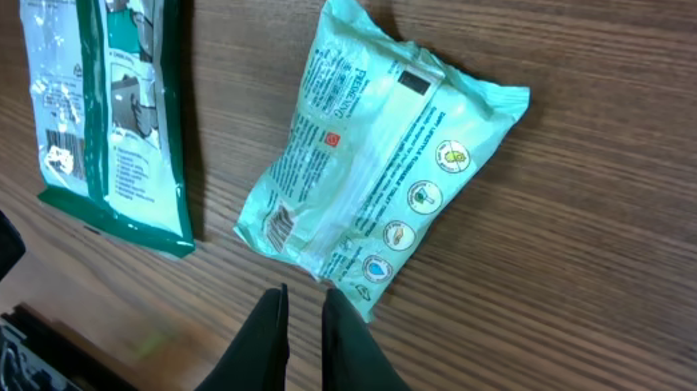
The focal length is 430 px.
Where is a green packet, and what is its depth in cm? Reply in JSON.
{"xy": [402, 124], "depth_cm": 15.8}
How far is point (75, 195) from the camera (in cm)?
30.3
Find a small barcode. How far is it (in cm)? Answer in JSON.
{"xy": [279, 222], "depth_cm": 20.0}
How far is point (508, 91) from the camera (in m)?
0.14
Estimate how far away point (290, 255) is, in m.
0.20
